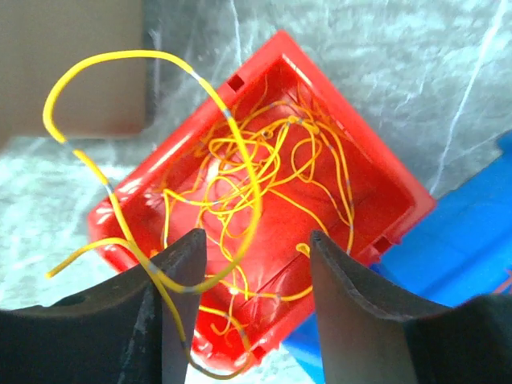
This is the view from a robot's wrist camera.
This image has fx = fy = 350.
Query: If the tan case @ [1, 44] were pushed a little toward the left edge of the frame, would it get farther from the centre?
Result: Yes.
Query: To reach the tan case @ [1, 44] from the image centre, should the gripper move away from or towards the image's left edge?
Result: Towards.
